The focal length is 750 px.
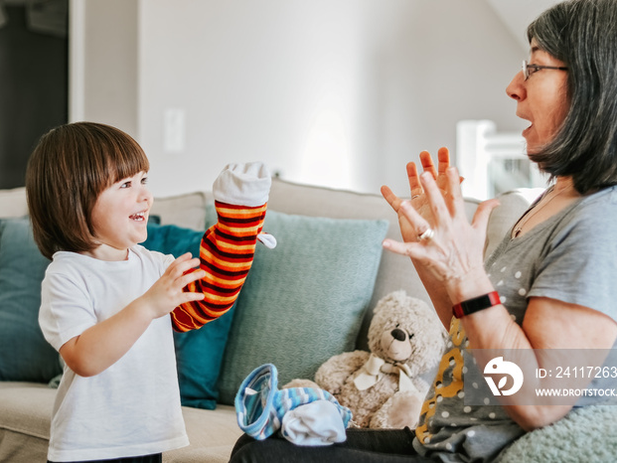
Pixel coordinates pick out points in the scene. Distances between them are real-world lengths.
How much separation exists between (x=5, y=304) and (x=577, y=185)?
1.74m

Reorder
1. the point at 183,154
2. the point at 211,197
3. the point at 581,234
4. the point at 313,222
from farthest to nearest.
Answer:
the point at 183,154 → the point at 211,197 → the point at 313,222 → the point at 581,234

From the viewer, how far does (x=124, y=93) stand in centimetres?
337

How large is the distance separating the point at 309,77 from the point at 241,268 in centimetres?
272

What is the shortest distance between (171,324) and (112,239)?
19cm

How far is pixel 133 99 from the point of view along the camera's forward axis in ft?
10.9

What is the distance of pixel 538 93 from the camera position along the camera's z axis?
116 cm

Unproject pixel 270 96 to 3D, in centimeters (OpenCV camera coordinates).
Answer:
(-18, -66, 367)

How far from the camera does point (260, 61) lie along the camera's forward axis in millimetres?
3627

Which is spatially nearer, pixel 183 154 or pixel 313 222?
pixel 313 222

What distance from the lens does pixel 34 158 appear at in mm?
1279

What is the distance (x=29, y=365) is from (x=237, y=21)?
1987mm

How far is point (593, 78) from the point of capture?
1.09 m

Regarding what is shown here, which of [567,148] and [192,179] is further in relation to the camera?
[192,179]

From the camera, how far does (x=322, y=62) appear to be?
3.89m

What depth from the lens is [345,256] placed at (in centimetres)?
191

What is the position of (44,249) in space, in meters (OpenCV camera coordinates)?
(-0.46, 0.03, 1.32)

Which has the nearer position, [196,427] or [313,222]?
[196,427]

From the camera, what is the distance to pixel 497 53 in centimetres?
387

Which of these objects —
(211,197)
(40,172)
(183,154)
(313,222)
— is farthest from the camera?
(183,154)

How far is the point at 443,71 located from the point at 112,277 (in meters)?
3.09

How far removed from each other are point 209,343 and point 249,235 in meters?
0.78

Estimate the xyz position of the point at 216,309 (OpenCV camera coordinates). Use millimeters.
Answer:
(-156, 132, 1271)
